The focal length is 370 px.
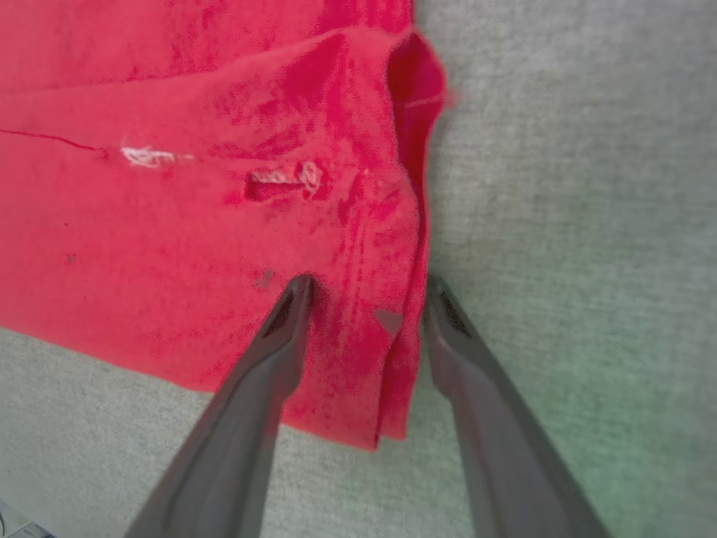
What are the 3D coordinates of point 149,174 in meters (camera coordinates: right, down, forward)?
(-0.066, -0.030, 0.115)

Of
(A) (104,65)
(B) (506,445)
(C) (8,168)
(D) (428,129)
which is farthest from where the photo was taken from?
(C) (8,168)

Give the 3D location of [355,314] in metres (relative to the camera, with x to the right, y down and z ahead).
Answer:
(-0.001, 0.012, 0.096)

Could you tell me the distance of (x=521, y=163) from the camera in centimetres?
8.0

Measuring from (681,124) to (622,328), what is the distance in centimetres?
4.3

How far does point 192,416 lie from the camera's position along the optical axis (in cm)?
12.7

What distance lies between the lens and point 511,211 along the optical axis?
82 millimetres

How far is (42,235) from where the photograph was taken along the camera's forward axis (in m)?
0.137

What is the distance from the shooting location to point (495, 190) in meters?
0.083

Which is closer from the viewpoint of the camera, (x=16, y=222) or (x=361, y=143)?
(x=361, y=143)

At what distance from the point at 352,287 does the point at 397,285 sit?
0.040 feet

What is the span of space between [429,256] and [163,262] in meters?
0.086

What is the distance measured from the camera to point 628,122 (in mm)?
73

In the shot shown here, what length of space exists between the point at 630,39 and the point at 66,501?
273 mm

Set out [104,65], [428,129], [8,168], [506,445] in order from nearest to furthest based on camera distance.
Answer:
1. [506,445]
2. [428,129]
3. [104,65]
4. [8,168]

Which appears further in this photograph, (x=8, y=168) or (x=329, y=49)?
(x=8, y=168)

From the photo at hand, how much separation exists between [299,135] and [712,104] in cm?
9.0

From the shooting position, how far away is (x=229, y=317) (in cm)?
11.3

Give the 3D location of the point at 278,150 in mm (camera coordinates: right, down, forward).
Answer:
(-22, -32, 99)

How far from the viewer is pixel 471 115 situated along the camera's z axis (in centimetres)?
8.2

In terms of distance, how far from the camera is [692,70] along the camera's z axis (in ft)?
0.224

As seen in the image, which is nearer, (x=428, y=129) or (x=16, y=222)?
(x=428, y=129)

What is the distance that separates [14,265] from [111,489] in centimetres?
10.3
